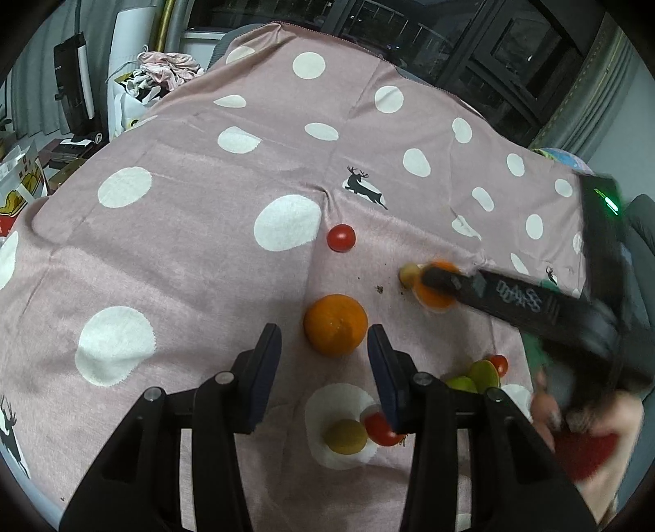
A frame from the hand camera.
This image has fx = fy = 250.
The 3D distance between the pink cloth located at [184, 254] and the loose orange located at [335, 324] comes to 13.7 cm.
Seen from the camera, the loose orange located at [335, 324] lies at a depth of 16.3 cm.
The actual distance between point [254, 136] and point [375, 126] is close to 27.6 cm.
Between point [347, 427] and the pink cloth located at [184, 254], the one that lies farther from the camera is the pink cloth located at [184, 254].
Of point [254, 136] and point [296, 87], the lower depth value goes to point [254, 136].
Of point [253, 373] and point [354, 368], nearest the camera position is point [253, 373].
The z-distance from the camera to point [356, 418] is 16.1 cm.
